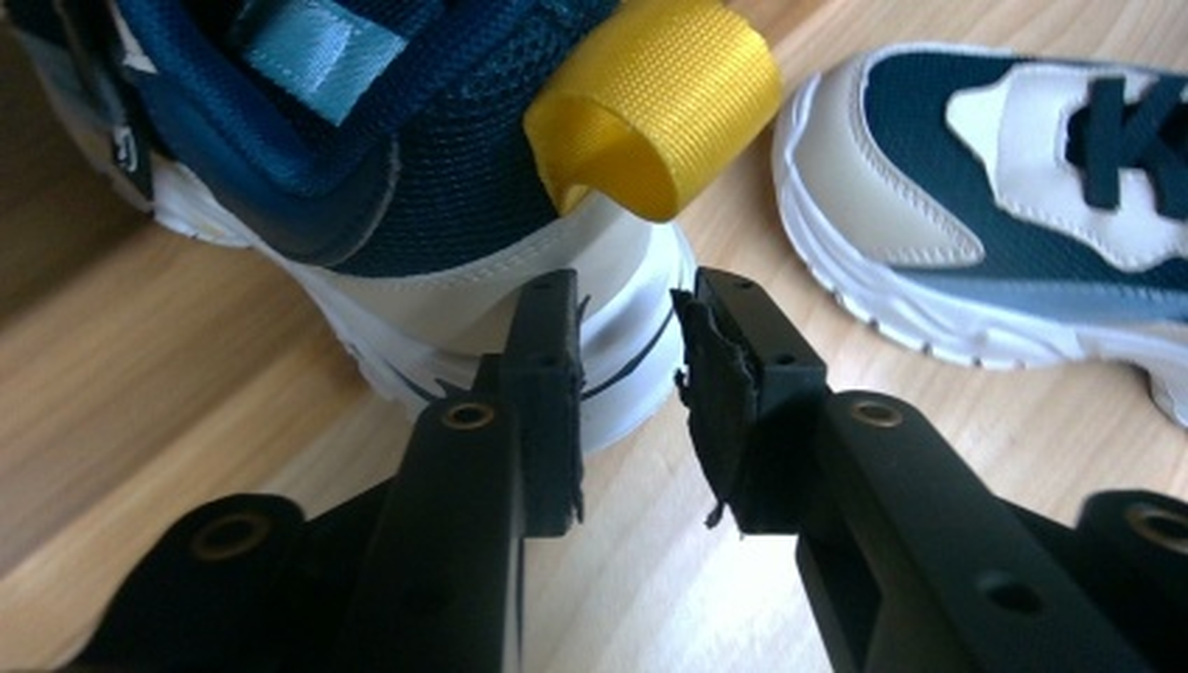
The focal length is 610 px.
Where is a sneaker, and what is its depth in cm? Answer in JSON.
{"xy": [984, 166], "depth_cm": 15.3}
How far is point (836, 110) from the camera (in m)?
0.16
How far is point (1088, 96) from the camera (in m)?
0.15
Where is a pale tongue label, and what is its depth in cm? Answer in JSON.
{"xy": [329, 60], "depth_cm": 9.5}
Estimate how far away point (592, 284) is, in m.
0.12
